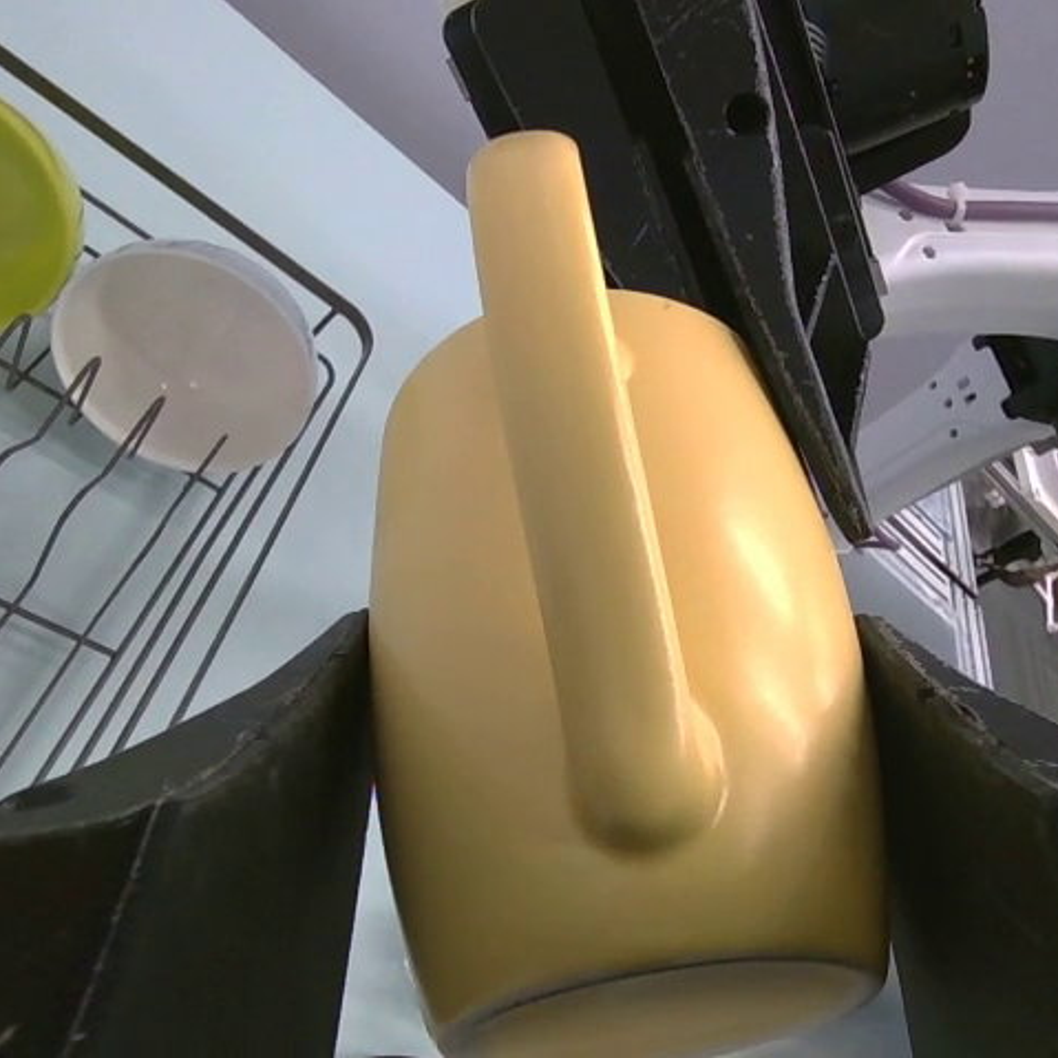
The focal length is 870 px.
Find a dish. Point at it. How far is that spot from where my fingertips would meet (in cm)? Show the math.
Where the fingertips would meet: pixel (628, 637), depth ≈ 14.9 cm
Dish: pixel (186, 323), depth ≈ 41.8 cm
Ahead = object depth − fingertip depth = 41.8 − 14.9 = 26.9 cm
Right of the fingertips ≈ -21.9 cm
Down from the fingertips ≈ -12.1 cm
Distance = √(ahead² + right² + down²) = √(26.9² + (-21.9)² + (-12.1)²) = 36.7 cm
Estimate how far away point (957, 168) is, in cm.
76.0
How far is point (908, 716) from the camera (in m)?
0.110
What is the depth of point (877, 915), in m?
0.102
